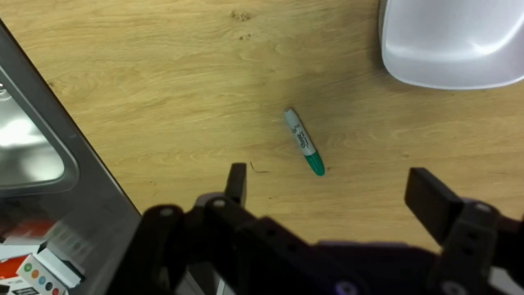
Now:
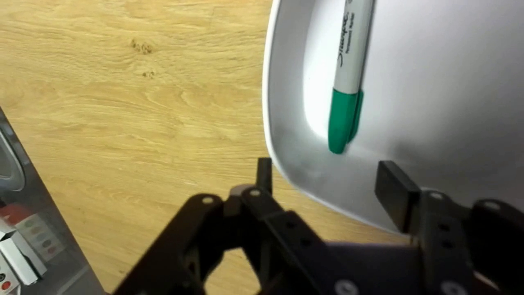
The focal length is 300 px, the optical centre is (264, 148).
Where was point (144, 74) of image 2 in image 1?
[240, 38]
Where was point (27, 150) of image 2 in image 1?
[92, 141]
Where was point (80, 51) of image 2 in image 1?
[174, 31]
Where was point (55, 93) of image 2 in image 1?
[138, 76]
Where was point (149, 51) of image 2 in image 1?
[248, 17]
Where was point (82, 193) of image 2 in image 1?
[157, 165]
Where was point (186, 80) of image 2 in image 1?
[281, 35]
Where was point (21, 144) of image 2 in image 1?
[85, 136]
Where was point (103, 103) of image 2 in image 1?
[194, 72]
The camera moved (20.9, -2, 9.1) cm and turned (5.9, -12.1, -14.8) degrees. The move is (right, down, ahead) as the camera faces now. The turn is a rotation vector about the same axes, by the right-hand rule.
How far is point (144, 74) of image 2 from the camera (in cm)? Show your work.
In image 1: (240, 38)
Lens distortion: small
Without the rotation = (240, 38) rotated by (-5.9, 12.1, 14.8) degrees = (327, 76)
Shift in x = 327 - 144 = 183 px
Pixels from centre = 327 - 264 = 63 px
Depth = (focal length × move right - pixels from centre × move ahead) / shift = (300 × 20.9 - 63 × 9.1) / 183 = (6270 - 573.3) / 183 = 5696.7 / 183 = 31.1 cm
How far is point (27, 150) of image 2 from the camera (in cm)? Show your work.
In image 1: (92, 141)
Lens distortion: small
Without the rotation = (92, 141) rotated by (-5.9, 12.1, 14.8) degrees = (171, 139)
Shift in x = 171 - 27 = 144 px
Pixels from centre = 171 - 264 = -93 px
Depth = (focal length × move right - pixels from centre × move ahead) / shift = (300 × 20.9 - (-93) × 9.1) / 144 = (6270 - (-846.3)) / 144 = 7116.3 / 144 = 49.4 cm
